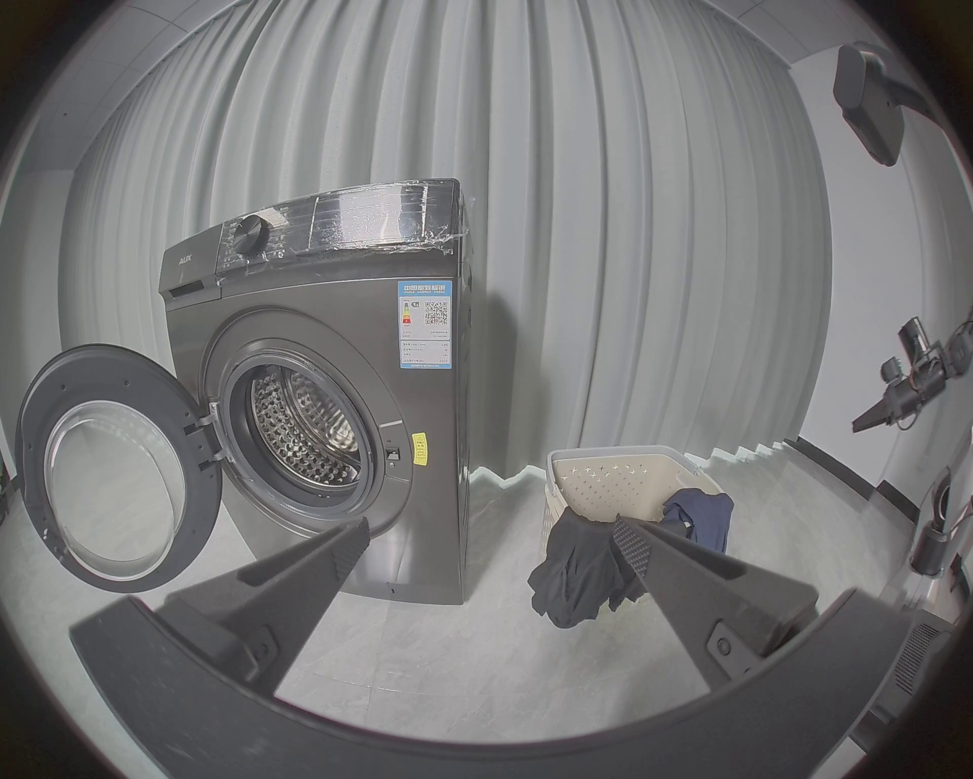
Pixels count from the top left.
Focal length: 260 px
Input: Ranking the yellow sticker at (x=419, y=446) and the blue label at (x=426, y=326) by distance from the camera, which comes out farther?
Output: The yellow sticker
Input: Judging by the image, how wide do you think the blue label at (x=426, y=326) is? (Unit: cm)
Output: Approx. 6.7 cm
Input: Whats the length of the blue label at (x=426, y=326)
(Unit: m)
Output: Approx. 0.110 m
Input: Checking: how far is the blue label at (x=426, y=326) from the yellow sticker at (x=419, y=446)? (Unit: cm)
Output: Approx. 17.2 cm
